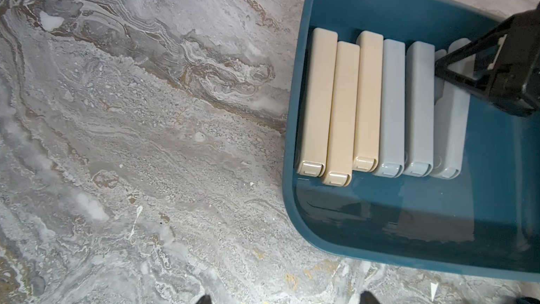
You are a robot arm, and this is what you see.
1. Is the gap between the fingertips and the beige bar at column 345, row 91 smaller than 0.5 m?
yep
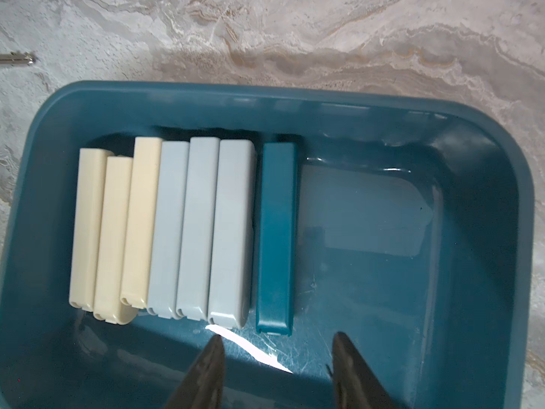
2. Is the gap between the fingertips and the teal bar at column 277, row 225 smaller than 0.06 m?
nope
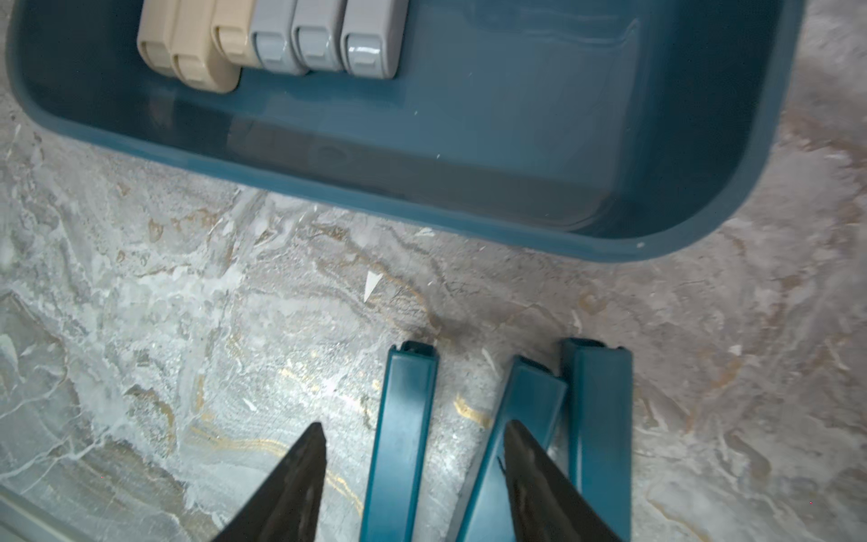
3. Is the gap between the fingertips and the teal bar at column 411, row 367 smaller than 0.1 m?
yep
